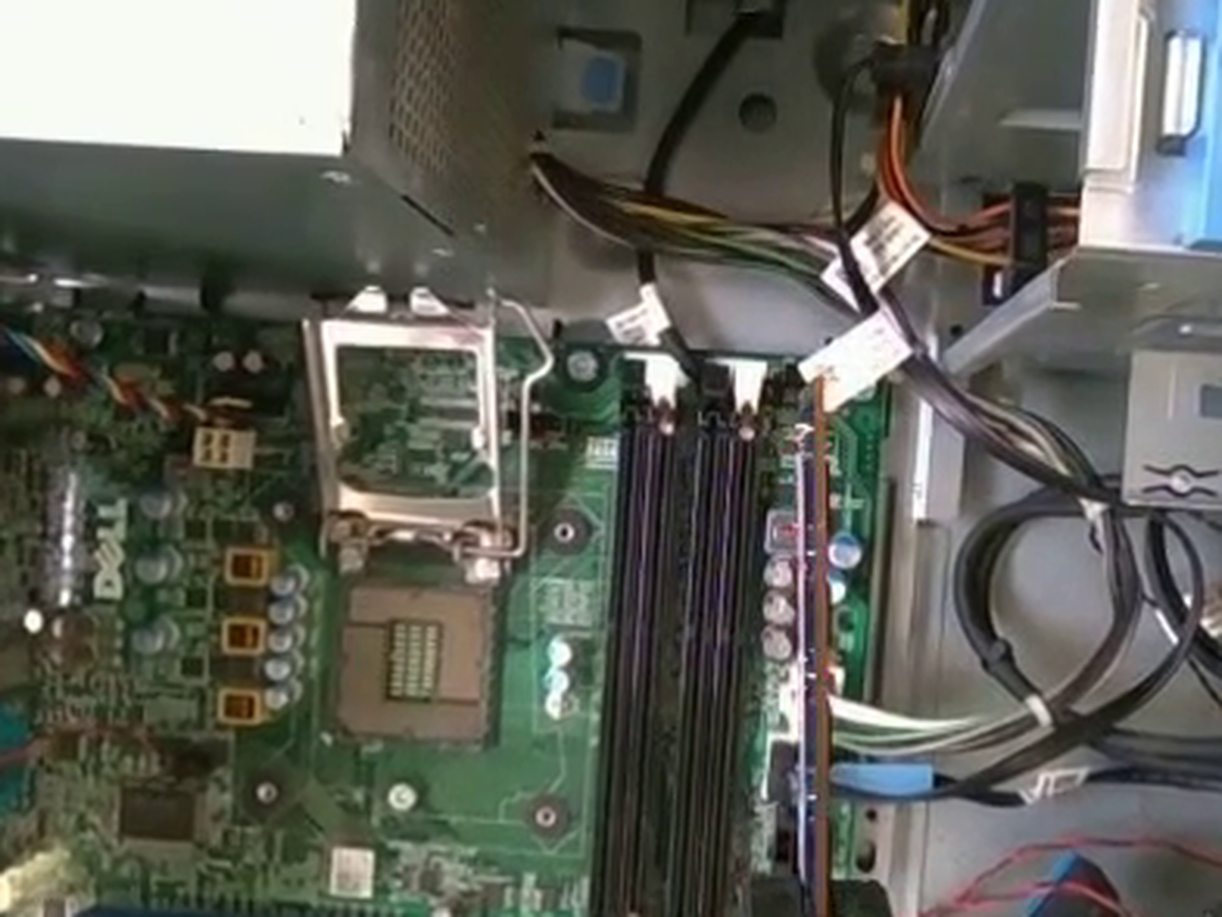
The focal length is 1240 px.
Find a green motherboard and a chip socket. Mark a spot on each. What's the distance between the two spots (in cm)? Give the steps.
Green motherboard: pixel (282, 790), depth ~ 32.8 cm
Chip socket: pixel (413, 681), depth ~ 32.5 cm
Difference in the image plane ~ 4.7 cm
Depth difference = 32.8 - 32.5 = 0.3 cm
Total distance = sqrt(difference in the image plane**2 + depth difference**2) = sqrt(4.7**2 + 0.3**2) = 4.7 cm
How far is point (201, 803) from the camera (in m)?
0.328
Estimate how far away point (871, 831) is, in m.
0.333
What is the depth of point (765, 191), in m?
0.327
